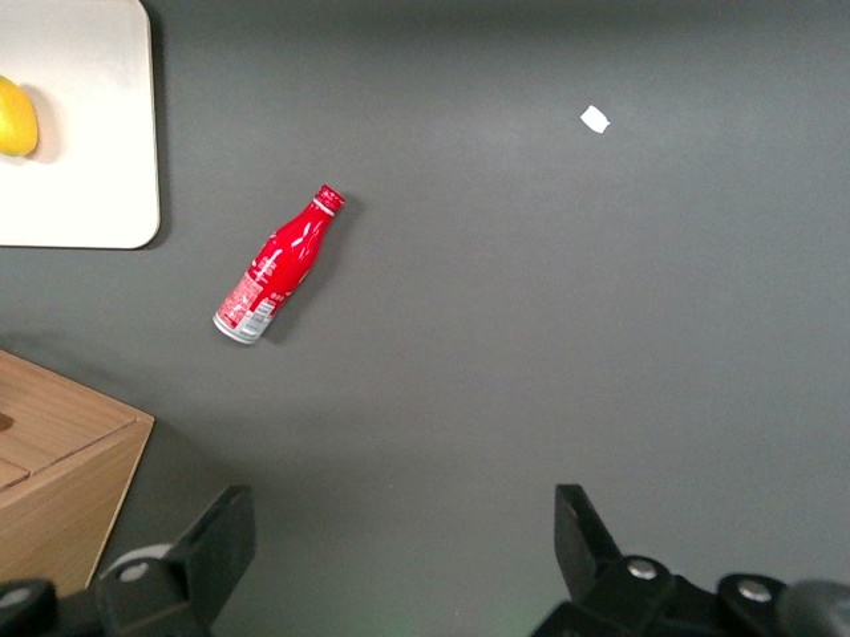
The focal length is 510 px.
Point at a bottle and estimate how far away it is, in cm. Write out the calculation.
Location: (287, 255)
Endpoints: (229, 336), (335, 191)
Size in the image = √((335 - 229)² + (336 - 191)²) = 180 px
Actual size ≈ 18.5 cm
Depth = focal length × actual size / size in the image = 510 × 18.5 / 180 = 52.4 cm
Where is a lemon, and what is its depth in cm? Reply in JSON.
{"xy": [21, 113], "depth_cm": 51.3}
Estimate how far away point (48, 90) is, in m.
0.538
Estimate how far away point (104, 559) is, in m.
0.610
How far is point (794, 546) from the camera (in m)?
0.609
